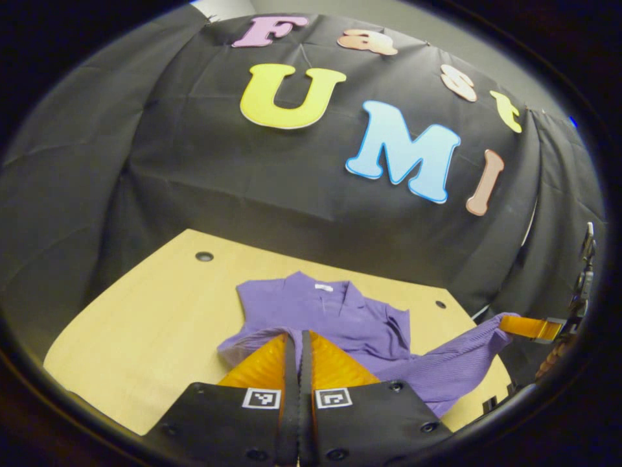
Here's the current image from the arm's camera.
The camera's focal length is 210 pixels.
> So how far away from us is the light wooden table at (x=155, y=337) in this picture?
Around 27.3 cm.
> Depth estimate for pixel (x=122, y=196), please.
Depth: 72.8 cm.
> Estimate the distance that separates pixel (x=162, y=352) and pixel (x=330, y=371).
I'd say 36.8 cm.
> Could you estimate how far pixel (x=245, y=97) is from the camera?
58.4 cm or so.
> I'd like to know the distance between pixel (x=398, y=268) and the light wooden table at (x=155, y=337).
approx 86.3 cm
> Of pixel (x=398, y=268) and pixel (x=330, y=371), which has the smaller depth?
pixel (x=330, y=371)
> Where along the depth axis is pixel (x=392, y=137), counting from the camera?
Around 60.7 cm.
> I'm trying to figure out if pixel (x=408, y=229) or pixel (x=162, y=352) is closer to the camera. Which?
It looks like pixel (x=162, y=352) is nearer.
